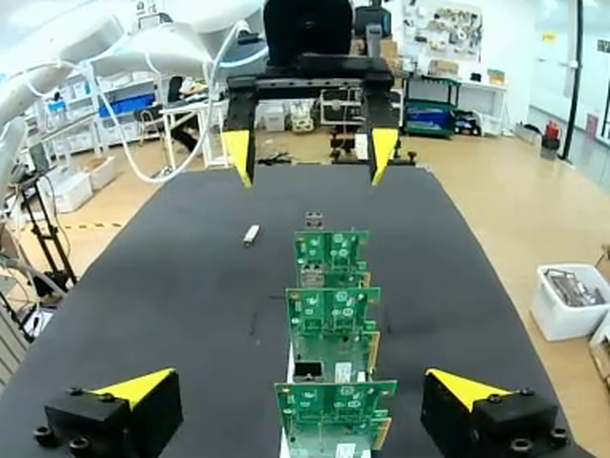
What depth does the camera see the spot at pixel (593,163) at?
286.0cm.

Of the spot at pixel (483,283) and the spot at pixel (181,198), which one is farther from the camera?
The spot at pixel (181,198).

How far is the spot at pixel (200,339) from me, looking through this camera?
37.8cm.

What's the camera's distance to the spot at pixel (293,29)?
23.1cm.

